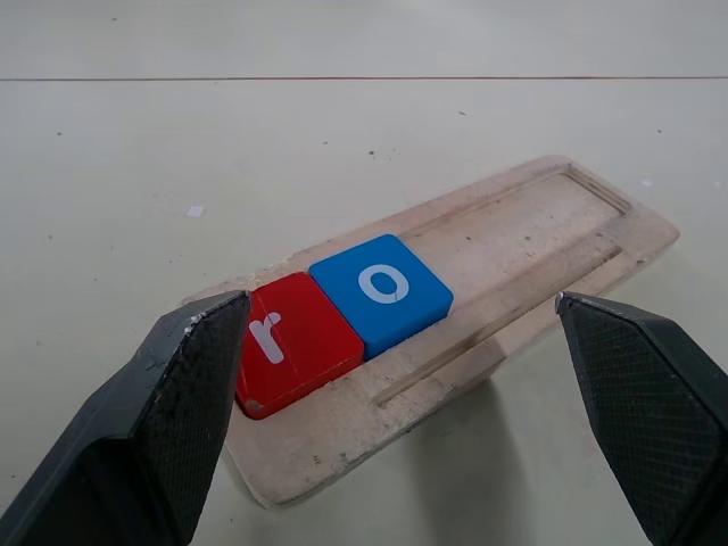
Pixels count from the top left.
* **pixel 672,485 depth (from camera):** 6.5 cm
* **distance from camera to pixel 271,397:** 10.1 cm
* **camera range to pixel 554,152:** 20.3 cm
